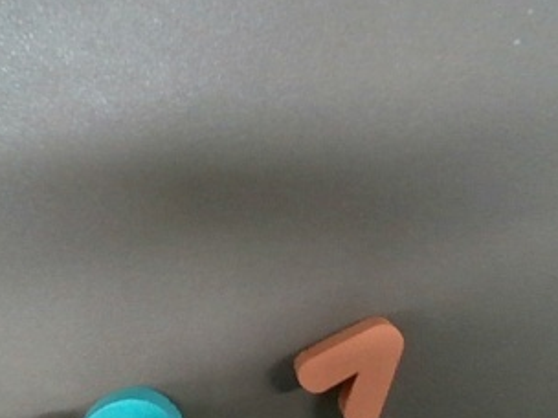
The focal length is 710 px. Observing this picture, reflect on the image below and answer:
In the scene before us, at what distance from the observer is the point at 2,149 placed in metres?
0.153

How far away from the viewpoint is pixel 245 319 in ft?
0.548

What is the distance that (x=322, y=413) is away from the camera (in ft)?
0.567

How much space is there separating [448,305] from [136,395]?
0.077 m

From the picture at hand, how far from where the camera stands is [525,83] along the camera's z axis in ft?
0.561

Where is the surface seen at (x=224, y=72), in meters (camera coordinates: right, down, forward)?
(-0.012, -0.031, 0.159)

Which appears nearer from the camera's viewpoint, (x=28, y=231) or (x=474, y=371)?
(x=28, y=231)

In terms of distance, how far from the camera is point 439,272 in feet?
0.568

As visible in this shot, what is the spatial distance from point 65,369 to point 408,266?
0.084 meters

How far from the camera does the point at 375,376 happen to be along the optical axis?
16.6cm

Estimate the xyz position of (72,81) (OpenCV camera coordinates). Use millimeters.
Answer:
(-46, -28, 154)

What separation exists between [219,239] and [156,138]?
0.027 metres

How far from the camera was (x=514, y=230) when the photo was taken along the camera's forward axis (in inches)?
6.88

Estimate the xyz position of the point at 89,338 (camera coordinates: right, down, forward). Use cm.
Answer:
(-4.4, 3.0, 16.1)

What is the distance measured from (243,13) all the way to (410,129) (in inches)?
1.83

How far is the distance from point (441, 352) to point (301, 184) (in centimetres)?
5.3

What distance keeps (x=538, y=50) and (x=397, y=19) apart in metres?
0.034

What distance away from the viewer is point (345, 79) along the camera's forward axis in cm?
16.4

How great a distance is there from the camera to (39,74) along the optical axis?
15.3cm

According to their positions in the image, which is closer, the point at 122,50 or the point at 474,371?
the point at 122,50
